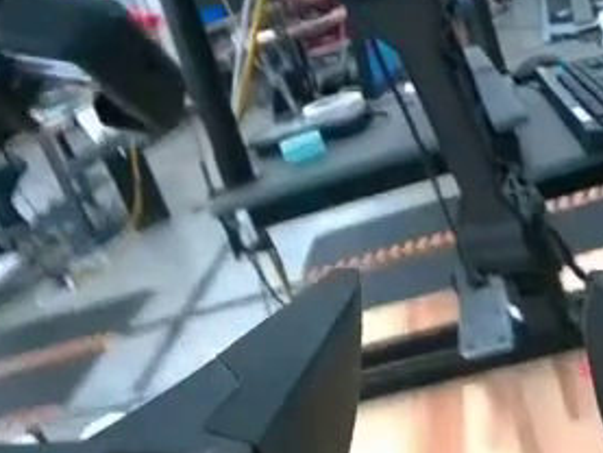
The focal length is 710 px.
- Is it pixel 495,295 or pixel 64,227 that's farther from the camera?
= pixel 64,227
- Is it pixel 384,319 or pixel 99,264 that's farther from the camera?
= pixel 99,264
- Is it pixel 277,295 or pixel 181,284 that's farther from the camera?
= pixel 181,284
